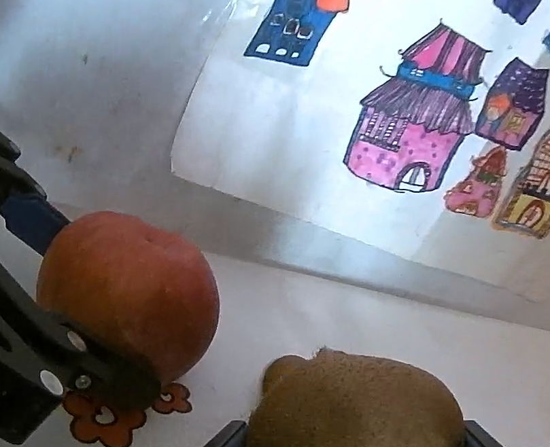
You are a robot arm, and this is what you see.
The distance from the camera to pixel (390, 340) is 12.2in.
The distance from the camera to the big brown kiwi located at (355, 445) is 4.2in.
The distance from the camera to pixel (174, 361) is 6.8in.
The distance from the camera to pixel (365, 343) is 11.6in.
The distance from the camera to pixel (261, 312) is 10.9in.
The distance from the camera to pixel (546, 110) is 13.0in.
